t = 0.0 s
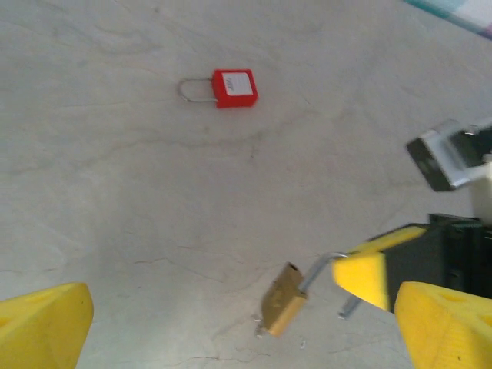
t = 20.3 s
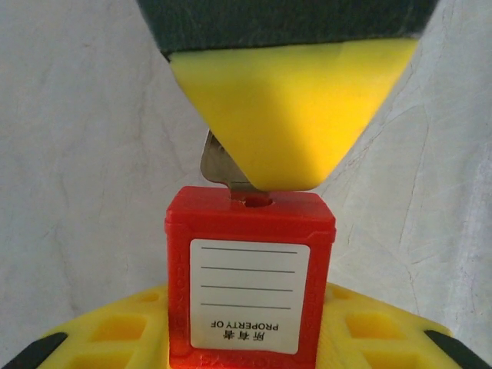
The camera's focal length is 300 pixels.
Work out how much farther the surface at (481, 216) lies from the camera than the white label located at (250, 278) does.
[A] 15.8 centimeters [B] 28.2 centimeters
A
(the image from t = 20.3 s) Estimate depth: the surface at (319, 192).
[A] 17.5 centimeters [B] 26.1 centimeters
B
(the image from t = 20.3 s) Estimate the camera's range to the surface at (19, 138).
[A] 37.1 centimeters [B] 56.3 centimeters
A
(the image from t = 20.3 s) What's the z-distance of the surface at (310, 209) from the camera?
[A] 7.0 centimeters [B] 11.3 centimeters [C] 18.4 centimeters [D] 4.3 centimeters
A
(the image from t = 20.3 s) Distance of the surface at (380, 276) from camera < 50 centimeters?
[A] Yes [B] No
A
